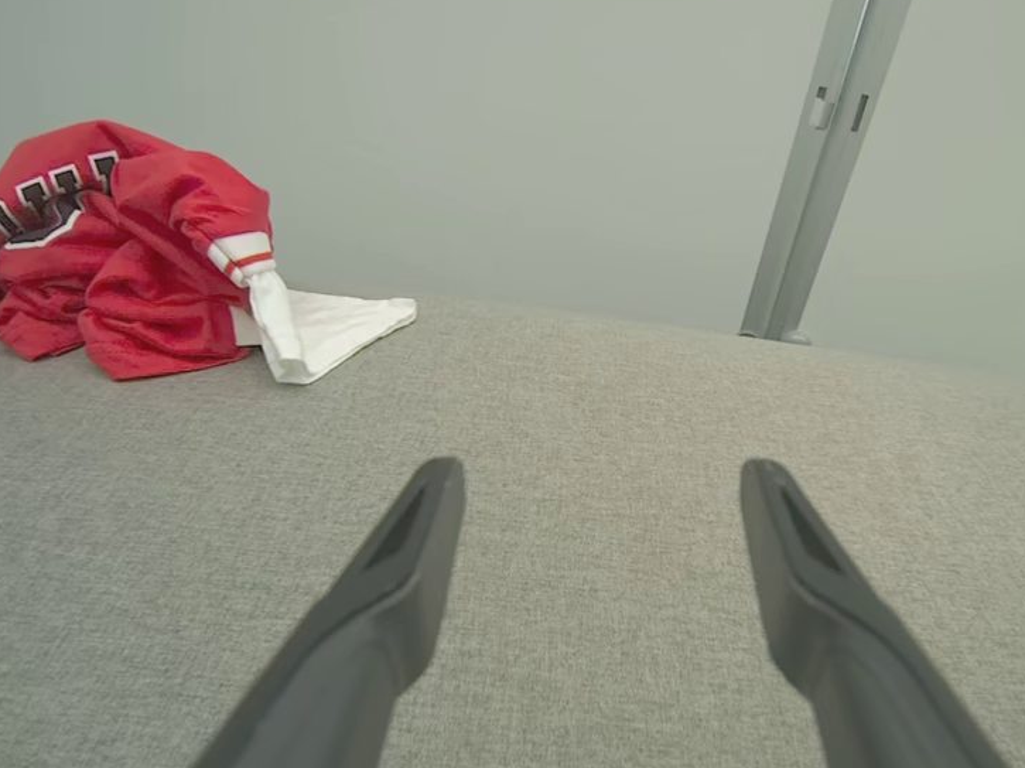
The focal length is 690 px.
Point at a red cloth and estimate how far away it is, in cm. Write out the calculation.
Pixel: (101, 255)
Endpoints: (41, 356), (60, 129)
Apparent span = √((60 − 41)² + (356 − 129)²) = 228 px
Real span ≈ 10.8 cm
Distance = focal length × real span ÷ apparent span = 690 × 10.8 ÷ 228 = 32.7 cm
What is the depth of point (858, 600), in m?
0.077
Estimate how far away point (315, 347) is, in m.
0.353
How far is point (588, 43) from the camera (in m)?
0.644
